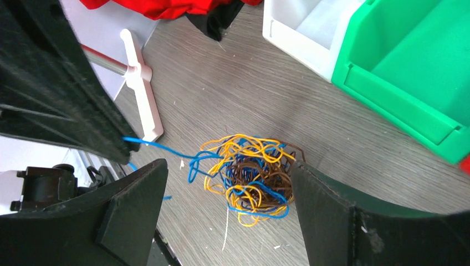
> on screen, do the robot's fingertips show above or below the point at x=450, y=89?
below
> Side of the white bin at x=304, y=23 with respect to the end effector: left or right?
right
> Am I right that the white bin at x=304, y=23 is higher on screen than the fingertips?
yes
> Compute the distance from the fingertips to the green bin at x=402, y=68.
20.4cm
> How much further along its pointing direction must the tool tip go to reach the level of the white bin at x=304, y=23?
23.3cm
